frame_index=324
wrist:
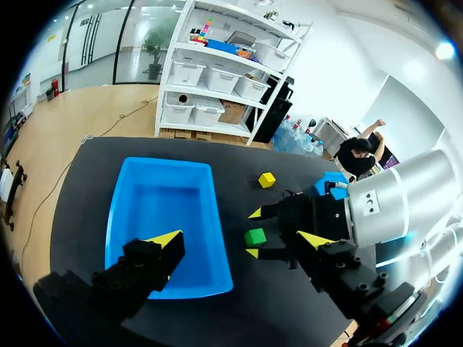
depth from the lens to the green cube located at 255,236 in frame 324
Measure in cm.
27.8 cm
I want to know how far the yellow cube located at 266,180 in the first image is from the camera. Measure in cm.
40.6 cm
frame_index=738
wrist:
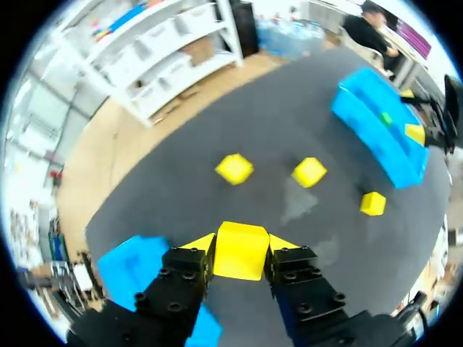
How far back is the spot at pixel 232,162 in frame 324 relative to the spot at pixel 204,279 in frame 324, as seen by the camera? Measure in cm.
22.8 cm
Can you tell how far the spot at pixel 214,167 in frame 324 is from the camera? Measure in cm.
40.2 cm
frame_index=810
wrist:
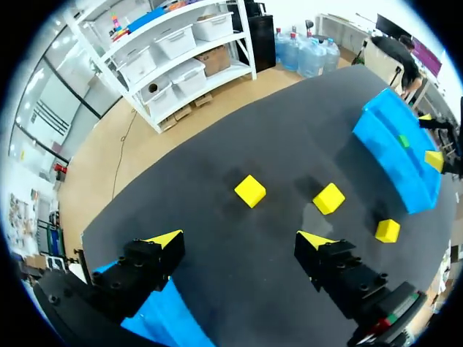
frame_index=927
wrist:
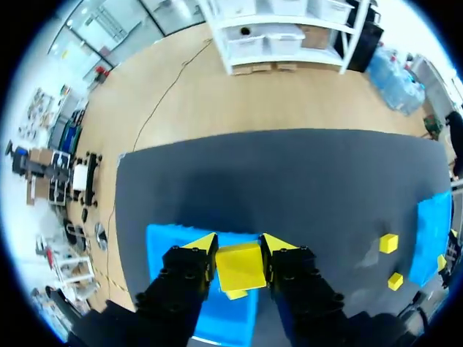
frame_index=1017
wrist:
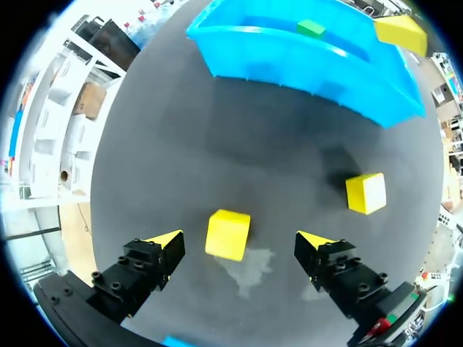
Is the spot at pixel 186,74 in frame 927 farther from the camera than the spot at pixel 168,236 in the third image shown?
yes
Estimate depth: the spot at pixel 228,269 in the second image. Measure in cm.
9.2 cm
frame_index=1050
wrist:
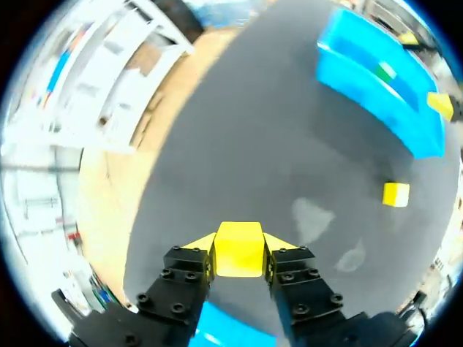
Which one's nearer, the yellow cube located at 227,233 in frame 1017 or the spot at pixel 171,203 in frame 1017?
the yellow cube located at 227,233 in frame 1017
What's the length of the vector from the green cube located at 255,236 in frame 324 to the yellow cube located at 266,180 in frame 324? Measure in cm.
17.1 cm
